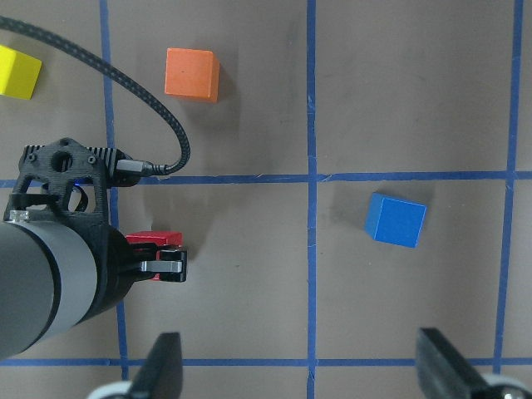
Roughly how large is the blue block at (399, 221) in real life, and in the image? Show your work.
Real span ≈ 6.3 cm
Edges: (367, 214), (421, 227)
Apparent span = √((421 - 367)² + (227 - 214)²) = 56 px
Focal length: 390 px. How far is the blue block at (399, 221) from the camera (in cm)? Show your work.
Distance = focal length × real span / apparent span = 390 × 6.3 / 56 = 43.9 cm
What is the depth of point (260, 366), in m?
0.503
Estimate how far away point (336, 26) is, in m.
0.448
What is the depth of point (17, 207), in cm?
25.7
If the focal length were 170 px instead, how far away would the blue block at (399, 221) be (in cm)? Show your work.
Distance = focal length × real span / apparent span = 170 × 6.3 / 56 = 19.1 cm
